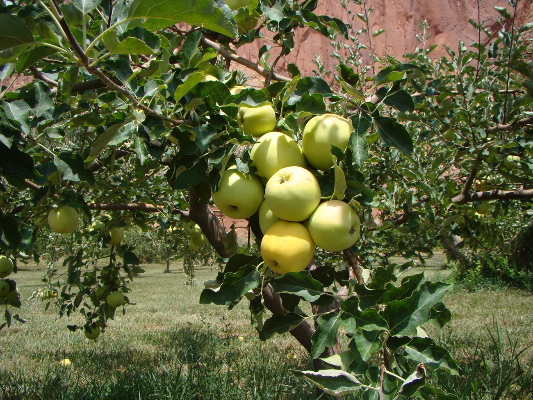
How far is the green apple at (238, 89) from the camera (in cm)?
106.9
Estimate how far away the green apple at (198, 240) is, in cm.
286.0
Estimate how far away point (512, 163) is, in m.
2.35
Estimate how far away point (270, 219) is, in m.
0.94
